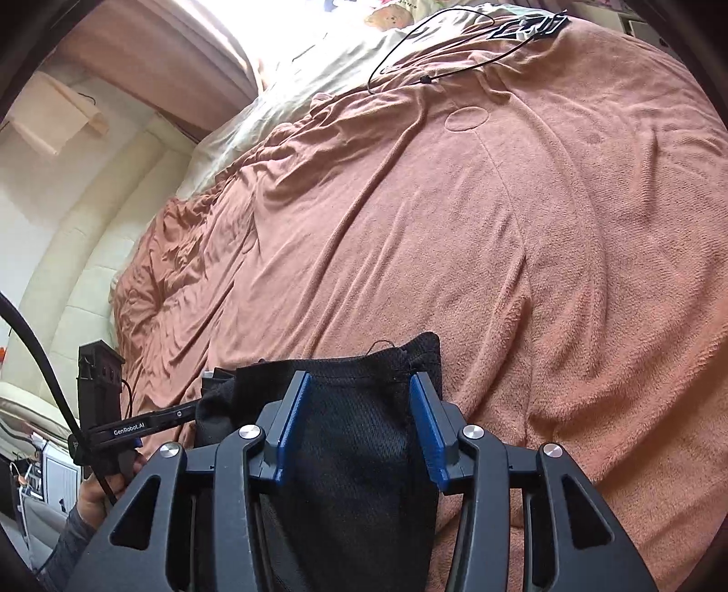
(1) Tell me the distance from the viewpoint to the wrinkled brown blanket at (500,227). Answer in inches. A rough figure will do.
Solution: 7 inches
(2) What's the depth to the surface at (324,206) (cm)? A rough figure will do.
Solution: 34 centimeters
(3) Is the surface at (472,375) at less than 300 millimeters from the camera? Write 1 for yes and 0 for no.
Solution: 1
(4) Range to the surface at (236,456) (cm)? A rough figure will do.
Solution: 7 centimeters
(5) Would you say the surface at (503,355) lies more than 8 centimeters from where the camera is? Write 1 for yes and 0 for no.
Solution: 1
